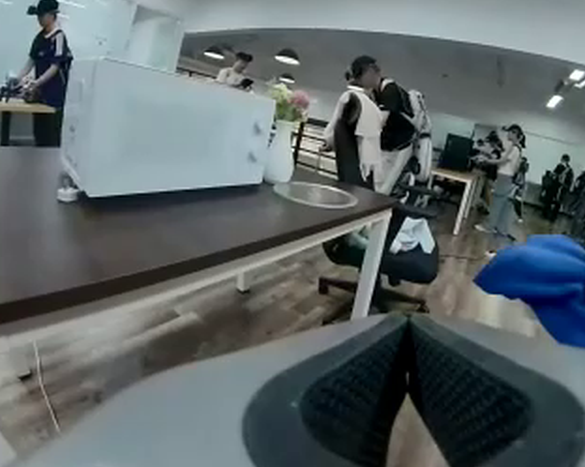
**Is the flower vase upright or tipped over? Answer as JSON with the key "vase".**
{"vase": "upright"}

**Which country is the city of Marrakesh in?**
Morocco

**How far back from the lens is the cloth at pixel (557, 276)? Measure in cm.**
roughly 13.9 centimetres

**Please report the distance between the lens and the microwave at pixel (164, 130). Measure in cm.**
roughly 59.3 centimetres

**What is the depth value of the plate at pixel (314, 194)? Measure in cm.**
roughly 89.9 centimetres

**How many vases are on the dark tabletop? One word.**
One

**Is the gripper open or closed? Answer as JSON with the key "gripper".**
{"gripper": "closed"}

